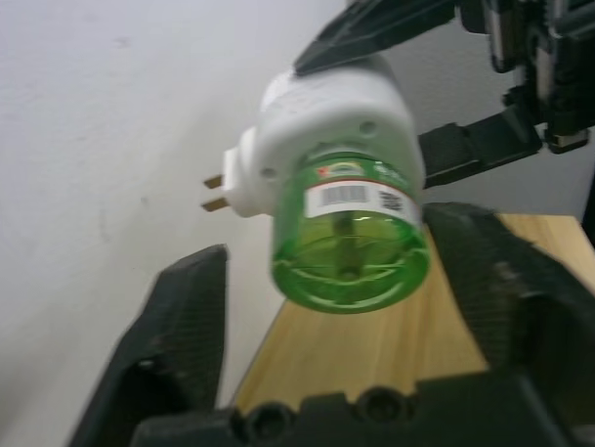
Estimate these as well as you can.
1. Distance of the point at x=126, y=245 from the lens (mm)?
213
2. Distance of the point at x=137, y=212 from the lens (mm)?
218
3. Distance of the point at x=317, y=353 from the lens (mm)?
321
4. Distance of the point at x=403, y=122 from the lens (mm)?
108
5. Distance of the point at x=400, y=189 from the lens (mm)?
99
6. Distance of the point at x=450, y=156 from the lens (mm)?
163
